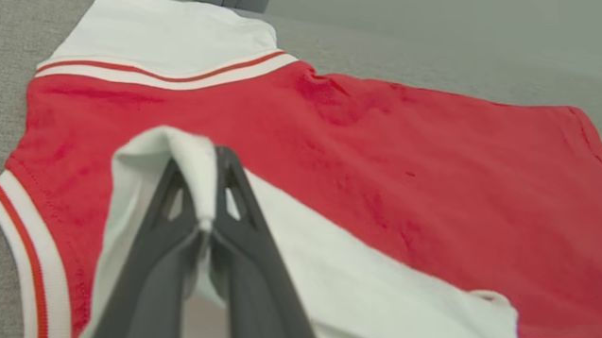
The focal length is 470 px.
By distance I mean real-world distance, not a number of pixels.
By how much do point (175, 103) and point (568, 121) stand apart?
0.33 m

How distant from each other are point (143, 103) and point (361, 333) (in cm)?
16.4

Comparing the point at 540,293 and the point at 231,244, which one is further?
the point at 540,293

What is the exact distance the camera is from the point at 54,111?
195 millimetres

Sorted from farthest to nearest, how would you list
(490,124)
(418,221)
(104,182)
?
(490,124), (418,221), (104,182)

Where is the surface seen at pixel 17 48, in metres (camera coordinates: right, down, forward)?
(-0.153, -0.066, 0.221)

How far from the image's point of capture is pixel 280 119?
0.867 feet

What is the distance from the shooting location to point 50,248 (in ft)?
0.54

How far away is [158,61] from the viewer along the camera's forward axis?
0.848 ft

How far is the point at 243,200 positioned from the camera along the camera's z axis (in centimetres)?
9.1

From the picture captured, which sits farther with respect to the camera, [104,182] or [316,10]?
[316,10]

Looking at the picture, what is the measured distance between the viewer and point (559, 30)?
36.54 inches

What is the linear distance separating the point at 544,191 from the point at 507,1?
59.3cm

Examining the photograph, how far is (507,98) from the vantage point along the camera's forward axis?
421 mm

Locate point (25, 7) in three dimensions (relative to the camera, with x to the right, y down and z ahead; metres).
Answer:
(-0.166, -0.100, 0.248)

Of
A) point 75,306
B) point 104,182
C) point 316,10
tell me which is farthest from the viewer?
point 316,10

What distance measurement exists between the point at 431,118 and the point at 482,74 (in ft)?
0.46

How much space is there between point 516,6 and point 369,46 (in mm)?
555

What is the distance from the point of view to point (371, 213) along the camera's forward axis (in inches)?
10.00

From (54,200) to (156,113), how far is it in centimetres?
7.3

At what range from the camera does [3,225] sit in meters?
0.16

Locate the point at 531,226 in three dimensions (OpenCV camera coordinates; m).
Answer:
(0.131, 0.032, 0.305)

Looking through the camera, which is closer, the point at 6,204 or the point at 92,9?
the point at 6,204
